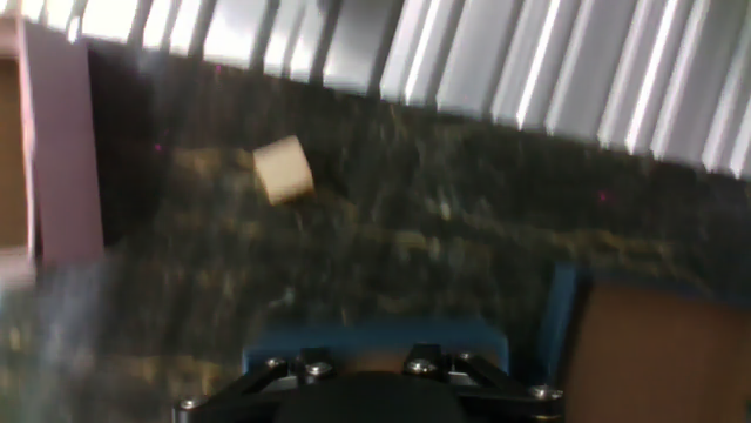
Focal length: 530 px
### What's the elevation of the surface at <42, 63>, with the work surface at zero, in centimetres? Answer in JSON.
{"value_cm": 5.9}

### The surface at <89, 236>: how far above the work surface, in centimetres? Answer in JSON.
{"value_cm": 2.2}

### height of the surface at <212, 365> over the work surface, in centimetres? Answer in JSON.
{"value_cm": 0.0}

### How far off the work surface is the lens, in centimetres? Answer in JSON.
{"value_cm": 35.6}

